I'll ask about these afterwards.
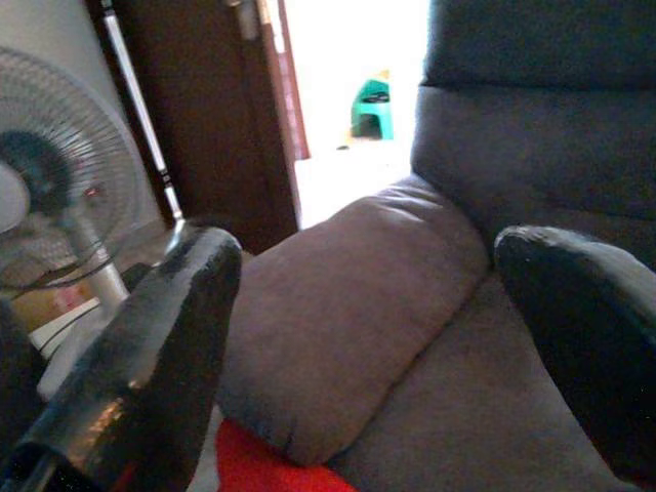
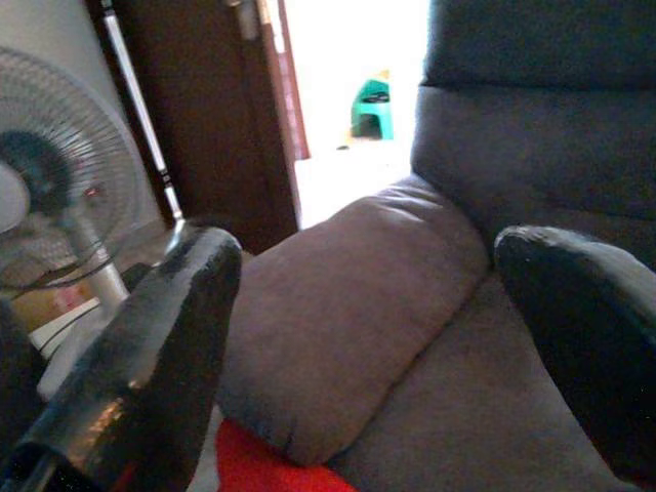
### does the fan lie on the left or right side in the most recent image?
Left.

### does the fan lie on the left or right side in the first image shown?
Left.

